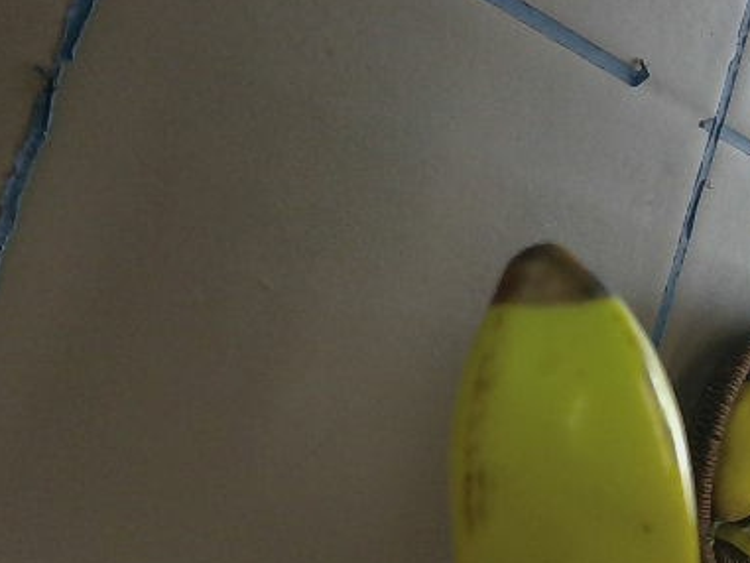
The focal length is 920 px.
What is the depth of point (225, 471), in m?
0.39
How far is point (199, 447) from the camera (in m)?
0.38
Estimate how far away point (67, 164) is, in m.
0.33
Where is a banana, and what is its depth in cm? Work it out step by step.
Location: (569, 465)
Opposite edges: (451, 447), (686, 447)
Size in the image = 686 - 451 = 235 px
Real size ~ 3.4 cm
Distance = focal length * real size / size in the image = 920 * 3.4 / 235 = 13.3 cm
